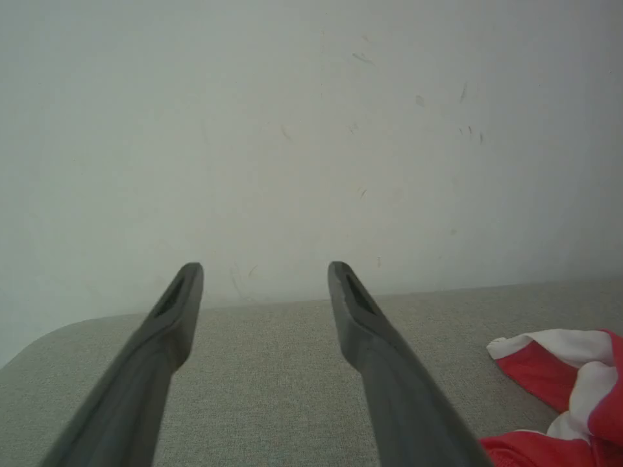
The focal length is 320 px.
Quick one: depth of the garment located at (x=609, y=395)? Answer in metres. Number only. 0.194
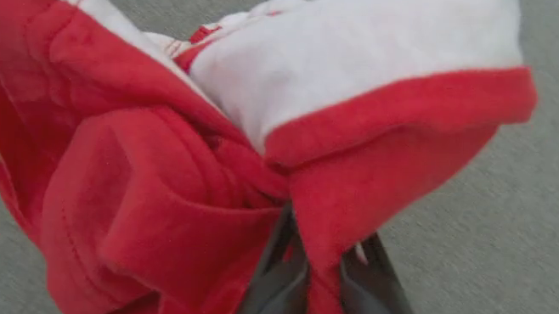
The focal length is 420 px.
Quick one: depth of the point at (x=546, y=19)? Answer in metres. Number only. 0.275
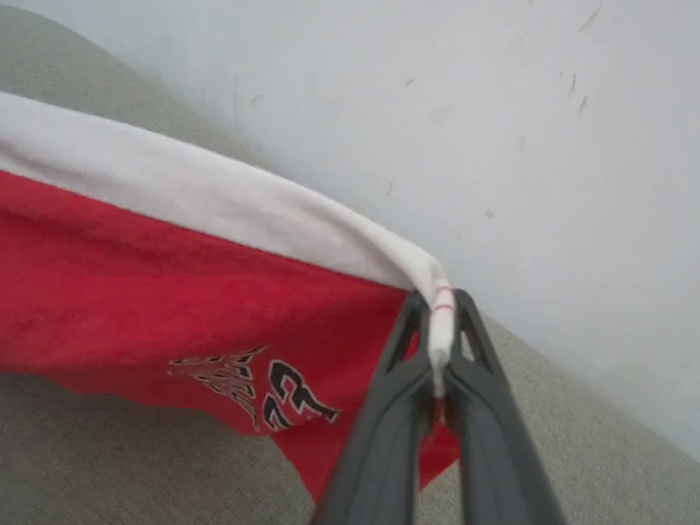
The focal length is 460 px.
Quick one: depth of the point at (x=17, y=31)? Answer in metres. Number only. 0.535
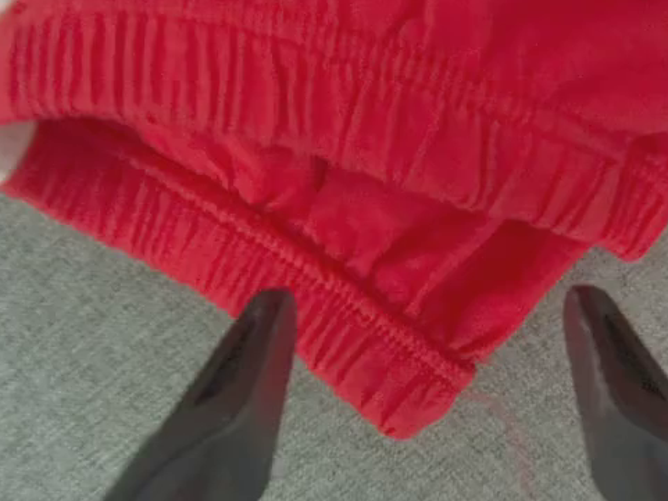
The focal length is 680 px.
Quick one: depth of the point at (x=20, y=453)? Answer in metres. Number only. 0.156
